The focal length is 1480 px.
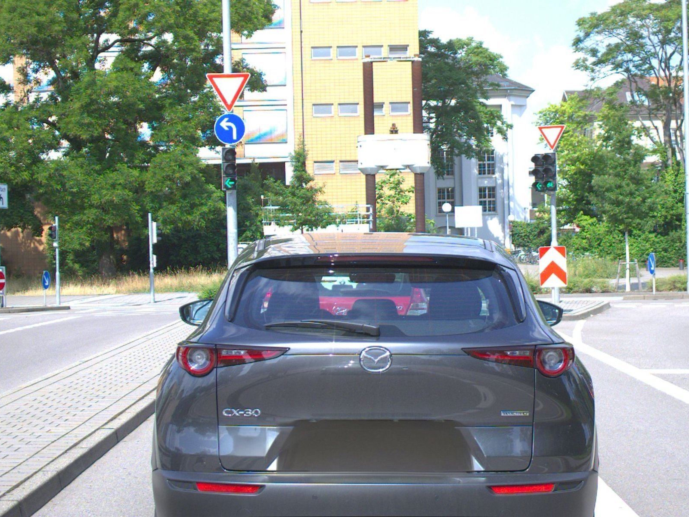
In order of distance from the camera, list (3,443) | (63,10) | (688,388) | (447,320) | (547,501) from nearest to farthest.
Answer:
(547,501)
(447,320)
(3,443)
(688,388)
(63,10)

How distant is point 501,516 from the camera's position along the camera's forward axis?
534cm

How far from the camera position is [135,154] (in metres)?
67.2

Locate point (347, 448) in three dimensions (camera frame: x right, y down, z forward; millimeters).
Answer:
(12, 697, 5460)

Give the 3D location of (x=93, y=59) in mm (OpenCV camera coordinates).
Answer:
(-11031, -8690, 65002)

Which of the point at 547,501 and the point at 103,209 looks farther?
the point at 103,209

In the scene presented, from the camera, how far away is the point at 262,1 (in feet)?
229

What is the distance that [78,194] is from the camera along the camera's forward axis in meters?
65.6

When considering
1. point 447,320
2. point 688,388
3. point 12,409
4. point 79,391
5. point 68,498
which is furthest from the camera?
point 688,388

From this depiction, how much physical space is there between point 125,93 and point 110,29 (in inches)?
624

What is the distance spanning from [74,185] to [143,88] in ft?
17.4

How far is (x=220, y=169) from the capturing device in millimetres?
77763

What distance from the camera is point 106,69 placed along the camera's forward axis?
220 ft

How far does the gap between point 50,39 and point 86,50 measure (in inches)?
88.2

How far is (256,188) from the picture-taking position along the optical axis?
75.0m

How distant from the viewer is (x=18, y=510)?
25.3 ft

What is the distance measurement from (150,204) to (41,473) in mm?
58177

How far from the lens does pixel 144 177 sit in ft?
215

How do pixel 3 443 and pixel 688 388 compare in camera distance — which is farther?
pixel 688 388

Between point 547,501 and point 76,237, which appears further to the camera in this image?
point 76,237

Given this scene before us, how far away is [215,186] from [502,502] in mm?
64013

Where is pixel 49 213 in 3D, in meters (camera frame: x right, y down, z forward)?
(-13.10, -1.98, 65.77)

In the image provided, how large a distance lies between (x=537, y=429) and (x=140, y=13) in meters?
62.5
